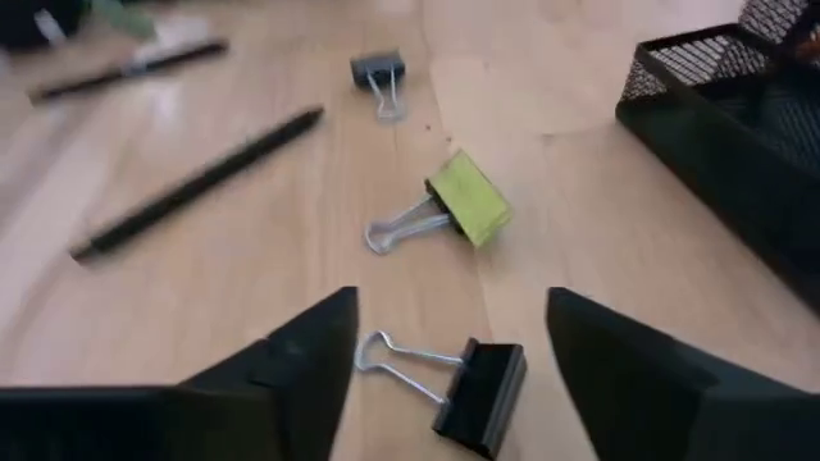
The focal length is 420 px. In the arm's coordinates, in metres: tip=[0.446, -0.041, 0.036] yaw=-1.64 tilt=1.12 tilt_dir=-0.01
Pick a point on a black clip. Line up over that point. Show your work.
Black clip: pixel (450, 383)
Going straight down, the gripper lands at: (458, 366)
Error right in the image ≈ -0.003 m
Error up in the image ≈ -0.003 m
Image right, in the arm's axes = (cos(yaw), sin(yaw)) = (cos(-1.64), sin(-1.64)) = (-0.069, -0.998)
Image up, in the arm's axes = (-sin(yaw), cos(yaw)) = (0.998, -0.069)
Move = error right × image right + error up × image up = -0.003 × (-0.069, -0.998) + (-0.003) × (0.998, -0.069) = (-0.003, 0.003) m
Goal = tip + move = (0.446, -0.041) + (-0.003, 0.003) = (0.443, -0.038) m
Length of the move = √((-0.003)² + 0.003²) = 0.004 m
Lined up already (within 0.02 m)? 0.004 < 0.02, so yes
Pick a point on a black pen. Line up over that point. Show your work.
Black pen: pixel (192, 186)
Going straight down, the gripper lands at: (458, 366)
Error right in the image ≈ -0.126 m
Error up in the image ≈ 0.101 m
Image right, in the arm's axes = (cos(yaw), sin(yaw)) = (cos(-1.64), sin(-1.64)) = (-0.069, -0.998)
Image up, in the arm's axes = (-sin(yaw), cos(yaw)) = (0.998, -0.069)
Move = error right × image right + error up × image up = -0.126 × (-0.069, -0.998) + 0.101 × (0.998, -0.069) = (0.109, 0.119) m
Goal = tip + move = (0.446, -0.041) + (0.109, 0.119) = (0.555, 0.078) m
Length of the move = √(0.109² + 0.119²) = 0.161 m
Lined up already (within 0.02 m)? 0.161 ≥ 0.02, so no
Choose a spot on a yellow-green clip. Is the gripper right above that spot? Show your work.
Yellow-green clip: pixel (449, 213)
Going straight down, the gripper lands at: (458, 366)
Error right in the image ≈ 0.001 m
Error up in the image ≈ 0.070 m
Image right, in the arm's axes = (cos(yaw), sin(yaw)) = (cos(-1.64), sin(-1.64)) = (-0.069, -0.998)
Image up, in the arm's axes = (-sin(yaw), cos(yaw)) = (0.998, -0.069)
Move = error right × image right + error up × image up = 0.001 × (-0.069, -0.998) + 0.070 × (0.998, -0.069) = (0.070, -0.006) m
Goal = tip + move = (0.446, -0.041) + (0.070, -0.006) = (0.516, -0.047) m
Length of the move = √(0.070² + (-0.006)²) = 0.070 m
Lined up (within 0.02 m)? 0.070 ≥ 0.02, so no
